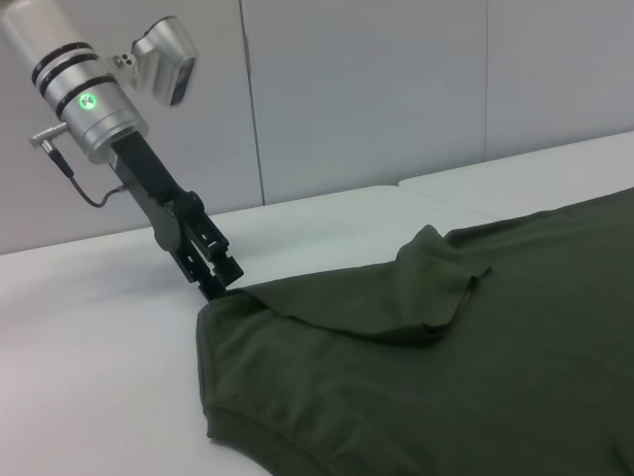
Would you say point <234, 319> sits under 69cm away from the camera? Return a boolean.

True

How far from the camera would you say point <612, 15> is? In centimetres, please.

About 105.0cm.

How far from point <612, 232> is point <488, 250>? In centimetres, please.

That's roughly 13.7cm.

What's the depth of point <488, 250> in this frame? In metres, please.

Around 0.623m.

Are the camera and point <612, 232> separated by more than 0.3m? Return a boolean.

True

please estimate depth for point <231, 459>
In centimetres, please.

36.0cm, roughly.

